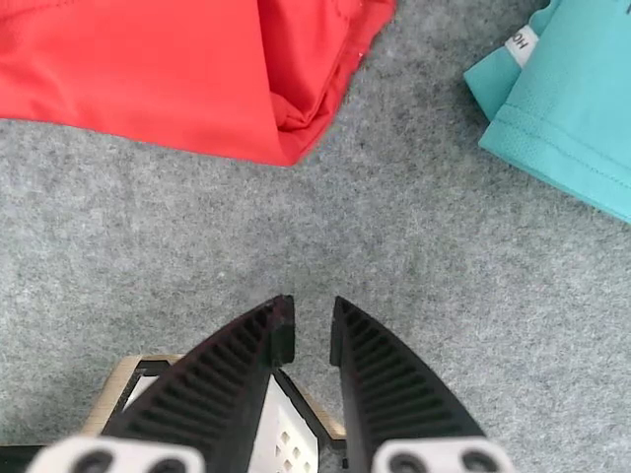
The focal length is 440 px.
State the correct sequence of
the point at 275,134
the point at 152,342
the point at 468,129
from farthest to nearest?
the point at 152,342 > the point at 468,129 > the point at 275,134

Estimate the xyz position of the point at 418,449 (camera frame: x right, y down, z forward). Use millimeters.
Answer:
(15, 35, 74)

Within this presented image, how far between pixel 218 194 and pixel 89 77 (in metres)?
0.066

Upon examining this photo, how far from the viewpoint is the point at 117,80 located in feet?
0.495

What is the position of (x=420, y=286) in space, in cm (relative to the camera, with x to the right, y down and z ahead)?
(4.6, 2.4, 21.4)

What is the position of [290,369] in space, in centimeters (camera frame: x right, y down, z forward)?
(-1.8, 6.7, 22.4)

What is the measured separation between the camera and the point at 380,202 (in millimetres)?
200

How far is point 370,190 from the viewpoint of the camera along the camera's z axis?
19.8cm

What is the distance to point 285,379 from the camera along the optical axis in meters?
0.227

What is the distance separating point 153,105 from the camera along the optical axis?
0.504 feet

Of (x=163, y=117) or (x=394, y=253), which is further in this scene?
(x=394, y=253)

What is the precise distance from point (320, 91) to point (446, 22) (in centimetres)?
6.1

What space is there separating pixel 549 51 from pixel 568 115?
0.024 m

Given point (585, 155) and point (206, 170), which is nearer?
point (585, 155)

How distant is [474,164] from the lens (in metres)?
0.196

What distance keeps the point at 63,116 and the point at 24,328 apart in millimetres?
110

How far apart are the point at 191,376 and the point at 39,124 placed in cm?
14.7

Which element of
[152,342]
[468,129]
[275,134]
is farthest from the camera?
[152,342]

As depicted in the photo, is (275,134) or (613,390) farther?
(613,390)

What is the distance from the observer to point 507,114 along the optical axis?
0.165 meters

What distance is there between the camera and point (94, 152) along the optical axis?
188mm

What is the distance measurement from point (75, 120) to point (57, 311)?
9.6 centimetres

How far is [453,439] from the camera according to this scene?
0.080m
